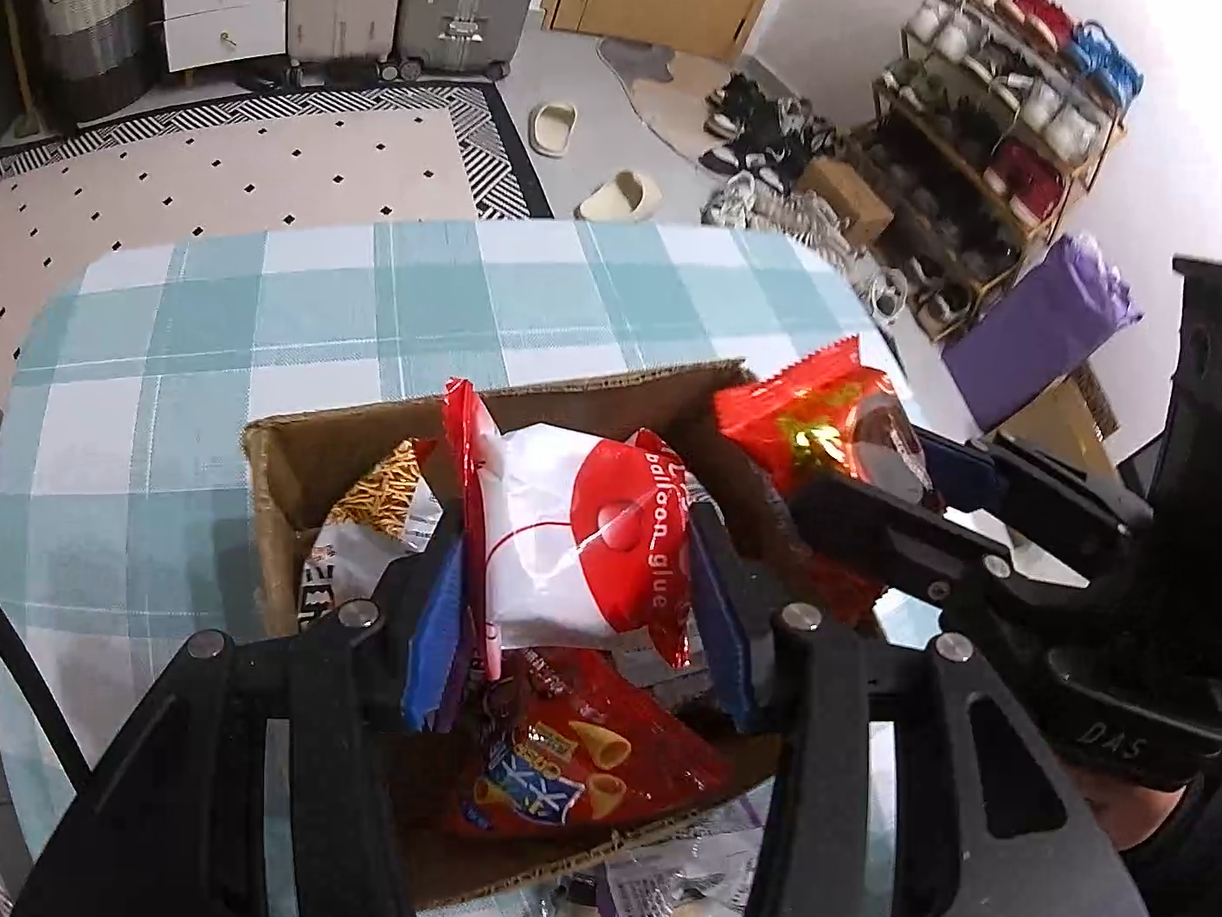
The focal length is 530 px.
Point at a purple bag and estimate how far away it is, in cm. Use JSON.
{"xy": [1007, 370], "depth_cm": 132.0}
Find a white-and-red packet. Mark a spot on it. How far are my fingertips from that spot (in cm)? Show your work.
Where the fingertips would meet: at (581, 519), depth ≈ 13.1 cm
White-and-red packet: at (575, 522), depth ≈ 11.0 cm
Ahead = object depth − fingertip depth = 11.0 − 13.1 = -2.1 cm
Right of the fingertips ≈ -0.1 cm
Down from the fingertips ≈ -0.5 cm
Total distance = √(ahead² + right² + down²) = √((-2.1)² + (-0.1)² + (-0.5)²) = 2.2 cm
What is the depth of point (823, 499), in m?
0.148
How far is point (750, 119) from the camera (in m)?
1.745
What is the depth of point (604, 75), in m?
1.771
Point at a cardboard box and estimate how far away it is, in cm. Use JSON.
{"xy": [863, 214], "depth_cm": 154.5}
